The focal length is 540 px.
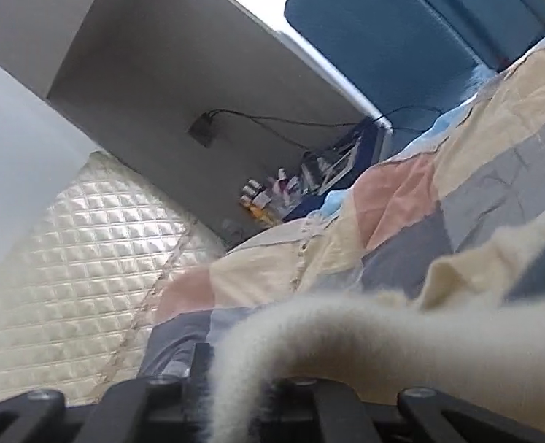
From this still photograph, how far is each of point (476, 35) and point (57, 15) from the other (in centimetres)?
155.1

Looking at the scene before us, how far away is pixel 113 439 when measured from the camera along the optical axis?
0.072 metres

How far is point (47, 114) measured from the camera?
5.034ft

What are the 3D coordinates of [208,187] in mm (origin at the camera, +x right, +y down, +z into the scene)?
(-198, -107, 1670)

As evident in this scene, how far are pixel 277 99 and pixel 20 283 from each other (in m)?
0.952

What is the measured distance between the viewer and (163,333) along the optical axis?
1088 mm

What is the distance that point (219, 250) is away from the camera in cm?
152.3

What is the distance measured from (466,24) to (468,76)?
0.723 metres

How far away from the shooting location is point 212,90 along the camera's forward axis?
5.629ft

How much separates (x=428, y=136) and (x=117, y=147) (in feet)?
3.138

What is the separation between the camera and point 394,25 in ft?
4.661

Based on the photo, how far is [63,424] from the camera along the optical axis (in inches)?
3.25

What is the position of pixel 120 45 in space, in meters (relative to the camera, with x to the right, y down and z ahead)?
(-0.493, -0.584, 1.679)

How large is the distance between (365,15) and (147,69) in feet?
2.439

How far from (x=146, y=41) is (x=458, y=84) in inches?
38.29

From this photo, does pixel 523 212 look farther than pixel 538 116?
No

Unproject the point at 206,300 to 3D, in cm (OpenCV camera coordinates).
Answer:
(-13.3, 15.9, 108.7)

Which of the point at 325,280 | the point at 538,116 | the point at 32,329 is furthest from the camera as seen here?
the point at 32,329

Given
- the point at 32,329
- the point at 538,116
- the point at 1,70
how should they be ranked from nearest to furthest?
the point at 538,116 → the point at 32,329 → the point at 1,70

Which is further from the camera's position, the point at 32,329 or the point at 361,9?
the point at 361,9

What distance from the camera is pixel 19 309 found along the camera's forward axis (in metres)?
1.118

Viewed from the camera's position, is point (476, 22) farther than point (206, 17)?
Yes

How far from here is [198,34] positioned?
160.2 cm
